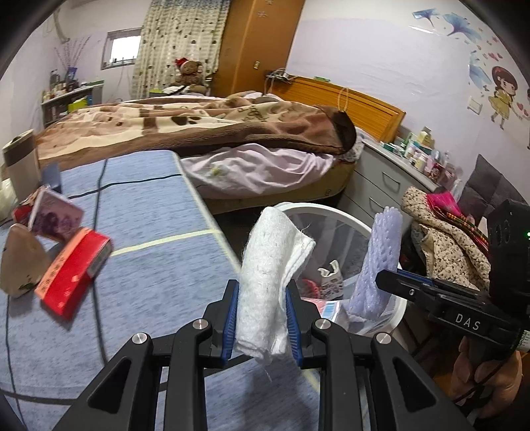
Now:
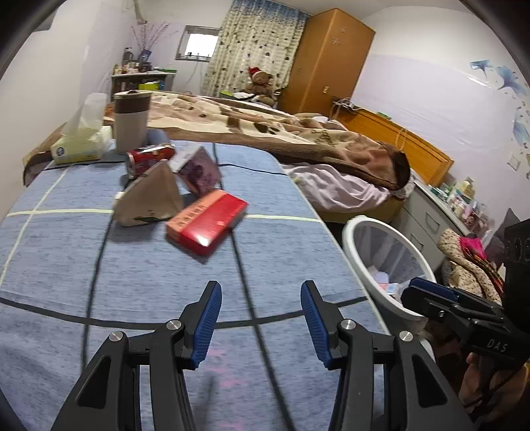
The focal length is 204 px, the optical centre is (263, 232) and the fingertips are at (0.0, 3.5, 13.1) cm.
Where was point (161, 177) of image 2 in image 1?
[20, 240]
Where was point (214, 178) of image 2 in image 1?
[74, 217]
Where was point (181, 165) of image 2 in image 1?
[32, 221]
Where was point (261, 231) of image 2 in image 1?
[125, 272]
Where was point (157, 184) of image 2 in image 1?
[21, 247]
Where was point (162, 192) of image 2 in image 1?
[29, 253]
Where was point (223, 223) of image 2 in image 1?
[77, 278]
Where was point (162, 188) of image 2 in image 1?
[27, 250]
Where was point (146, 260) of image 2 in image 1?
[30, 334]
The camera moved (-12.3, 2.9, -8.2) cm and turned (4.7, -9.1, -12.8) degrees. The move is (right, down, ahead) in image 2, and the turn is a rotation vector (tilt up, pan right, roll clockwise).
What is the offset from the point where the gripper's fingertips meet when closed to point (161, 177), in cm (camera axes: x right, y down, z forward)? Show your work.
In image 1: (20, 240)
Lens distortion: too large to triangulate
Estimated depth: about 21.3 cm
Right of the camera: about -12.0 cm
Down from the camera: about -6.5 cm
From the fingertips = (right, down, depth) - fingertips = (-12.0, -6.5, 21.3) - (0.0, 3.5, 13.1) = (-12.0, -10.0, 8.2) cm
Would the fingertips close on that exact spot? no
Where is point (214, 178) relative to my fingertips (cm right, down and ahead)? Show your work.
In image 1: (74, 217)
Lens distortion: too large to triangulate
Estimated depth: about 28.9 cm
Right of the camera: about -7.2 cm
Down from the camera: about -8.1 cm
From the fingertips = (right, down, depth) - fingertips = (-7.2, -8.1, 28.9) - (0.0, 3.5, 13.1) = (-7.2, -11.6, 15.8) cm
Would the fingertips close on that exact spot? no
